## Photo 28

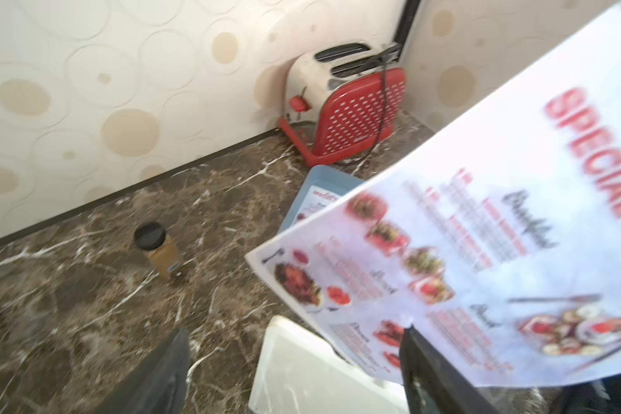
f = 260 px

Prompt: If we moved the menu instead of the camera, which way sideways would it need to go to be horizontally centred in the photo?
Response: left

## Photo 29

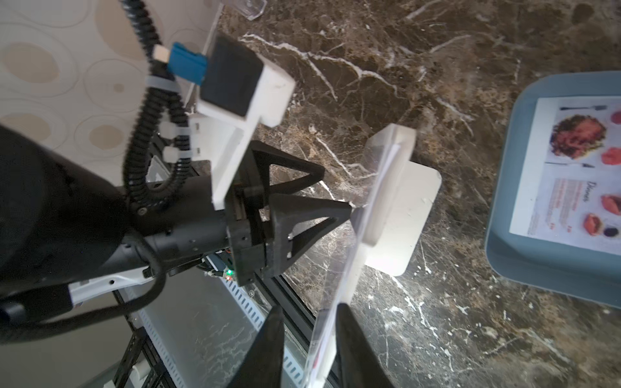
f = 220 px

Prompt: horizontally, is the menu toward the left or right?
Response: right

